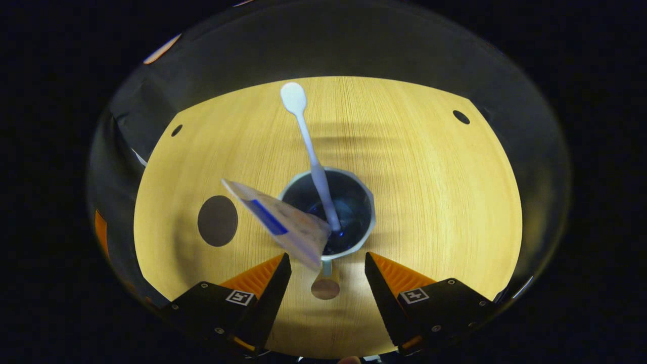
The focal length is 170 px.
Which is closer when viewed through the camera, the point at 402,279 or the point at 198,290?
the point at 198,290

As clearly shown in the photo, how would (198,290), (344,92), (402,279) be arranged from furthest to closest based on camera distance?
(344,92), (402,279), (198,290)

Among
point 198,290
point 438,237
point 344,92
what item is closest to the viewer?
point 198,290

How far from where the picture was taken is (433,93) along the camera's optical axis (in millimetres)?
286

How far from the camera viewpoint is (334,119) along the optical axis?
0.283 m

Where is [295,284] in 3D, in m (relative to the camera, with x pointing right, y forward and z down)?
(-0.036, 0.209, 0.142)

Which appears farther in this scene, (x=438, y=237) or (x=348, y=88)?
(x=348, y=88)

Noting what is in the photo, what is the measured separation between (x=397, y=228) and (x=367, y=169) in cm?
10.9

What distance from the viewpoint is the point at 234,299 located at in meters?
0.066

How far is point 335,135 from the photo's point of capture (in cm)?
27.1

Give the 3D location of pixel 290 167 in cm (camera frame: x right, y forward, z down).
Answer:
(-4.9, 26.3, -5.6)

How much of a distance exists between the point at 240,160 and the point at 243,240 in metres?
0.167

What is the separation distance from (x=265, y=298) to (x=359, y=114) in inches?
13.40

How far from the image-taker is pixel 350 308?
7.43 inches

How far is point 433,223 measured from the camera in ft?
0.673

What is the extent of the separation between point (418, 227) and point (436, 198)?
0.062 meters

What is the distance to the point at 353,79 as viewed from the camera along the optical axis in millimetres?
323

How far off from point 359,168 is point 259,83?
16.58 inches

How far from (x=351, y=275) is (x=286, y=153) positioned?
0.240m

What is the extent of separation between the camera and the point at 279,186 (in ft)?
0.835

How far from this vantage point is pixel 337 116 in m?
0.284

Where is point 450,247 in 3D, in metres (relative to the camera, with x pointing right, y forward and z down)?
(0.201, 0.189, 0.088)

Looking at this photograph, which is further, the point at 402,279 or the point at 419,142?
the point at 419,142
